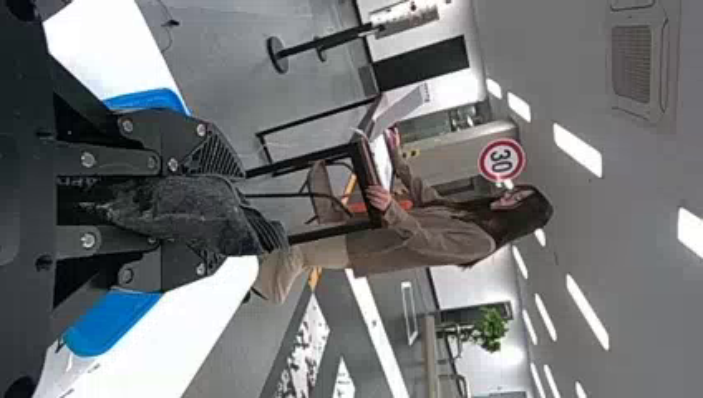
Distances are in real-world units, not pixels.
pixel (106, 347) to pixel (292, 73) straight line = 358 cm.
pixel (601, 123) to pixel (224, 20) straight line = 357 cm.
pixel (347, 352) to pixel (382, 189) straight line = 248 cm.
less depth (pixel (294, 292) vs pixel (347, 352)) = Pixel (294, 292).
